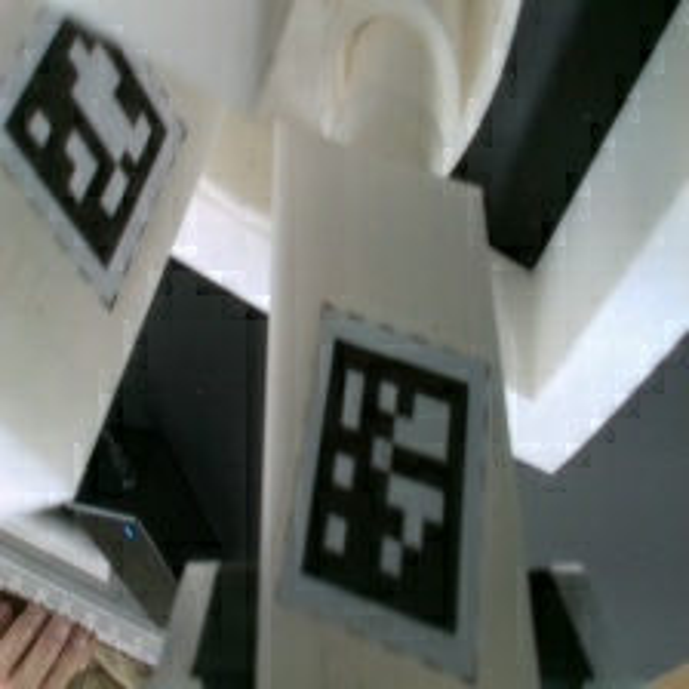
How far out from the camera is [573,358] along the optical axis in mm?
134

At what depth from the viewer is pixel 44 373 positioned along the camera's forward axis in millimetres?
80

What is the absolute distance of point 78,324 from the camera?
0.275 feet

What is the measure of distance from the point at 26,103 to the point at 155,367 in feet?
0.59

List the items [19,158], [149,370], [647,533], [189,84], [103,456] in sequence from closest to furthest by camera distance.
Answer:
[19,158] → [189,84] → [647,533] → [149,370] → [103,456]

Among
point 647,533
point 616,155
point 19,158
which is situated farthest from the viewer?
point 647,533

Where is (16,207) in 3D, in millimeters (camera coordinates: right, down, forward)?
(-53, -12, 77)

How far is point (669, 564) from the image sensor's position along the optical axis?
23.2 centimetres

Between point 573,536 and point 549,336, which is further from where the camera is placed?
point 573,536

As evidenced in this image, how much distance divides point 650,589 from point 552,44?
0.633ft

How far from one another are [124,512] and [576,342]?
23.8cm

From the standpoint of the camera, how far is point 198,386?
24.9 cm

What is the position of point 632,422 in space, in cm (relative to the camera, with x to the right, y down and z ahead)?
(11.0, 1.8, 19.1)

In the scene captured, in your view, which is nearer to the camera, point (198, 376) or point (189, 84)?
point (189, 84)

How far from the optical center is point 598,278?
127 millimetres

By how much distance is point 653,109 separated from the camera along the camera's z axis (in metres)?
0.12

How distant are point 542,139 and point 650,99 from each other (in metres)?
0.03

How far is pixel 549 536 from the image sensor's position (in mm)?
244

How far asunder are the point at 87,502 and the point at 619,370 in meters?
0.27

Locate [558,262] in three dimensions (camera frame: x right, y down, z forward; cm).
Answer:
(6.4, -1.3, 15.0)

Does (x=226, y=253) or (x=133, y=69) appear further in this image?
(x=226, y=253)

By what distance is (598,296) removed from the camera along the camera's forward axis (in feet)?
0.41

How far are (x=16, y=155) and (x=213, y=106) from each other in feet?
0.12
